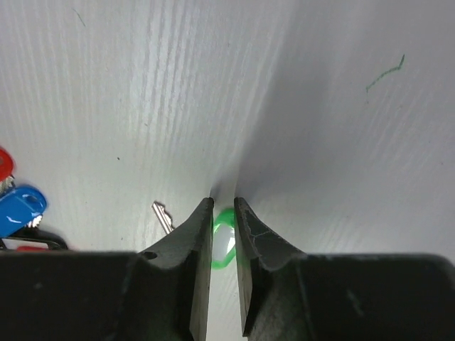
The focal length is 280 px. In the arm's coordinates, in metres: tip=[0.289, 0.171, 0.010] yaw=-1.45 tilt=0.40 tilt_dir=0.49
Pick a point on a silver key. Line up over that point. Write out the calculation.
Silver key: pixel (165, 218)
Where the gripper would land: (224, 199)
Error right in the image ~ -0.036 m
Error up in the image ~ -0.018 m
Image right, in the arm's axes = (cos(yaw), sin(yaw)) = (cos(-1.45), sin(-1.45)) = (0.121, -0.993)
Image up, in the arm's axes = (-sin(yaw), cos(yaw)) = (0.993, 0.121)
Move = error right * image right + error up * image up = -0.036 * (0.121, -0.993) + (-0.018) * (0.993, 0.121) = (-0.022, 0.034) m
Target = tip + move = (0.289, 0.171) + (-0.022, 0.034) = (0.267, 0.205) m
Length of the move = sqrt((-0.022)**2 + 0.034**2) = 0.040 m
Lined up already (within 0.02 m)? 0.040 >= 0.02, so no
